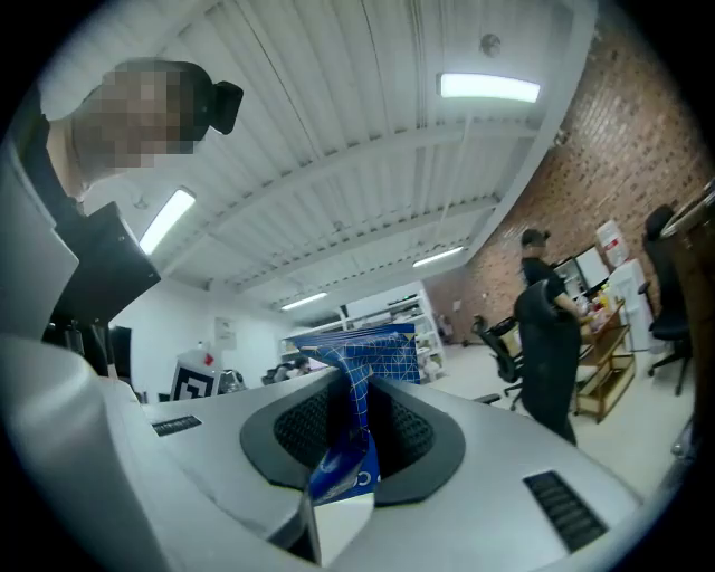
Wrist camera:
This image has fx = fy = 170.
[INFO] point (432, 231) compared to point (267, 255), nearer: Point (267, 255)
[INFO] camera depth of point (442, 149): 2.43 metres
[INFO] camera proximity point (287, 302) vs point (211, 192): Point (211, 192)
[INFO] 3D distance between point (211, 192) and point (442, 149): 4.29 metres
[INFO] point (363, 132) compared to point (250, 251), nearer: Point (363, 132)
